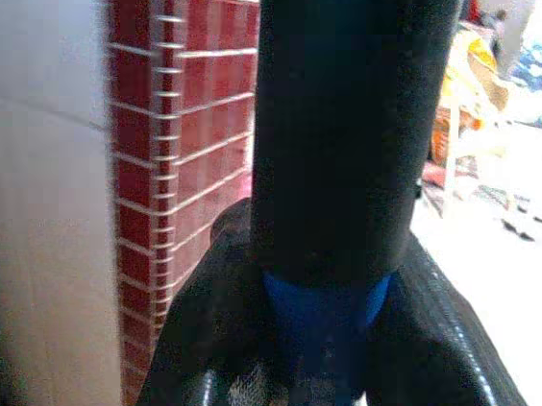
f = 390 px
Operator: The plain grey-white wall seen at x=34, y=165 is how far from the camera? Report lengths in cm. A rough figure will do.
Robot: 46cm.
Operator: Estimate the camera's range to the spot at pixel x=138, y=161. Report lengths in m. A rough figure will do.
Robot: It's roughly 0.36m from the lens.
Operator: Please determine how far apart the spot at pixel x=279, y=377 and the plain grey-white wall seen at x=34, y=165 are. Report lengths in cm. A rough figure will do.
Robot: Just about 49cm.
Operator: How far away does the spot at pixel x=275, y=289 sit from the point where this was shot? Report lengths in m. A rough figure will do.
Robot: That's 0.06m.
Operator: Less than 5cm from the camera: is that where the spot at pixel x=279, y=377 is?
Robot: no
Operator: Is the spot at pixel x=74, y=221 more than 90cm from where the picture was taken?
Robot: no
